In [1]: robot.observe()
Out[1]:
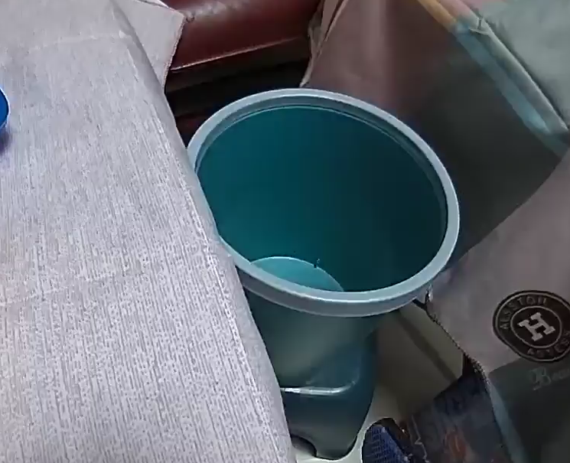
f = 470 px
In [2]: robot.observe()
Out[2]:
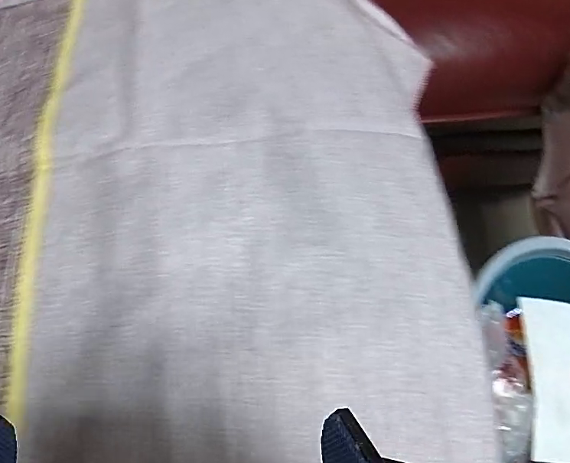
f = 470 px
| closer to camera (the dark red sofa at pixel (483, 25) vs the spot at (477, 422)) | the spot at (477, 422) |
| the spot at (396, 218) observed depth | 11.0 in |
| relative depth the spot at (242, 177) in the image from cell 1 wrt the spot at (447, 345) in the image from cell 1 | -12.0 in |
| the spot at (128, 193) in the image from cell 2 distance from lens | 10.8 in |
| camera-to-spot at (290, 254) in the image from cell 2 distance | 10.3 in |
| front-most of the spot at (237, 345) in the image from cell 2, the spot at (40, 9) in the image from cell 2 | the spot at (237, 345) in the image from cell 2 |
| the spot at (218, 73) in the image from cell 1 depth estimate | 26.0 in |
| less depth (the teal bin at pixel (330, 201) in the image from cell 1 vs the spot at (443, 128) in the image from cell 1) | the spot at (443, 128) in the image from cell 1 |
